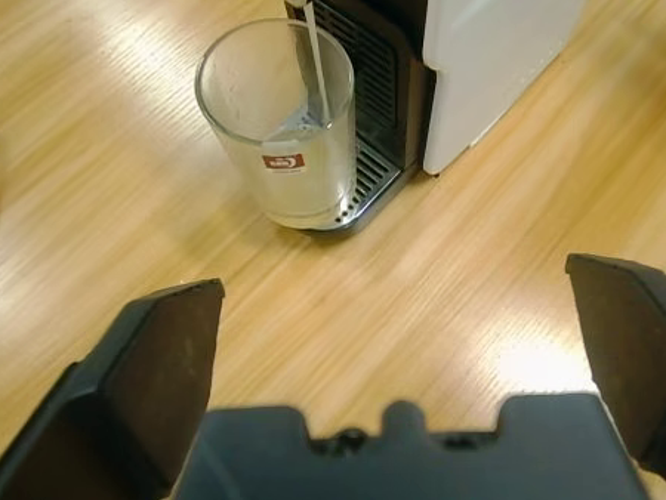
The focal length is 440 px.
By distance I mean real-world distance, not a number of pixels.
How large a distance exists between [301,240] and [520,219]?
0.153 meters

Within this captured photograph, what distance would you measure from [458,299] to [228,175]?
182 millimetres

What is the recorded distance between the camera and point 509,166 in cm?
31.9

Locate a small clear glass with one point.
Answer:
[280, 123]

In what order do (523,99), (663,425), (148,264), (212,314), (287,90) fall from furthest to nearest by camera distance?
(523,99), (148,264), (287,90), (212,314), (663,425)

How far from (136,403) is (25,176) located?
0.321m

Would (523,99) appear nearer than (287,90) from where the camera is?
No

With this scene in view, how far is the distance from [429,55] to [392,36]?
0.062 ft

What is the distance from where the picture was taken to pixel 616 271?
9.0 centimetres

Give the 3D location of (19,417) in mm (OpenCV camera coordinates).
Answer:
(-182, 99, 269)

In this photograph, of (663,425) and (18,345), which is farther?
(18,345)

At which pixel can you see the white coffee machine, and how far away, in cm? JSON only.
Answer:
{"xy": [500, 18], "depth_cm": 23.3}

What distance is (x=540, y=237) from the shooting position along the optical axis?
0.963 feet

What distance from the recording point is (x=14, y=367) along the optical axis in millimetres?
282

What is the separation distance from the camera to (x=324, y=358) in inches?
10.62

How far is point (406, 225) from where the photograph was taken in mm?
305

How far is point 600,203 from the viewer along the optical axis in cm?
30.2

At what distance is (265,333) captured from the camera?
0.918 feet

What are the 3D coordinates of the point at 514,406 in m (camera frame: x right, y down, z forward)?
(0.023, 0.020, 0.052)
